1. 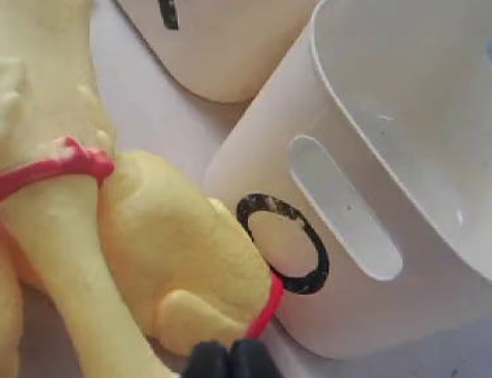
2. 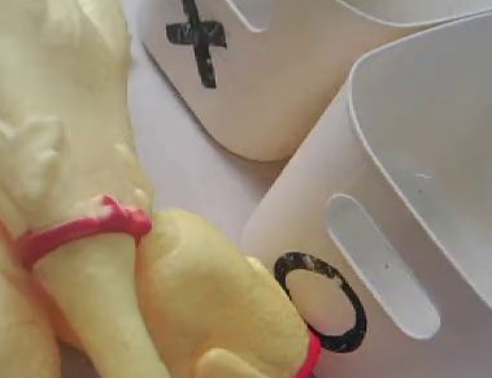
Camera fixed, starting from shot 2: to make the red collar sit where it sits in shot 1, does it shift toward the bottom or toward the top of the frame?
Toward the top.

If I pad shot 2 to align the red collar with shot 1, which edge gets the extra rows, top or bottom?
Bottom.

